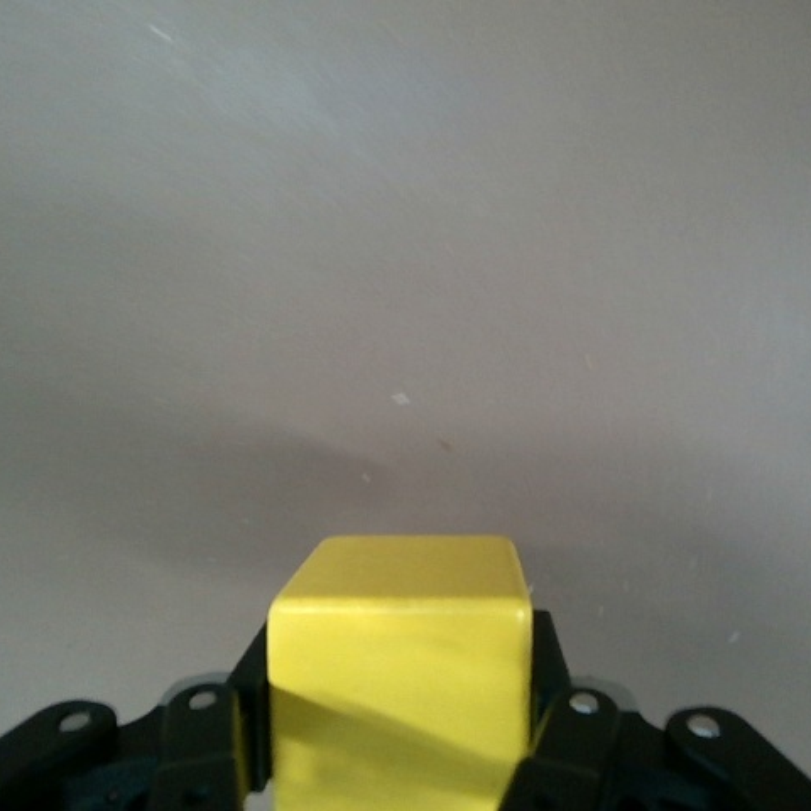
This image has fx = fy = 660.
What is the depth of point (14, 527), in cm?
24.4
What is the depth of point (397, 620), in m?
0.129
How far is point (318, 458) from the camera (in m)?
0.237
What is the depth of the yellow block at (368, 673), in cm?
12.9
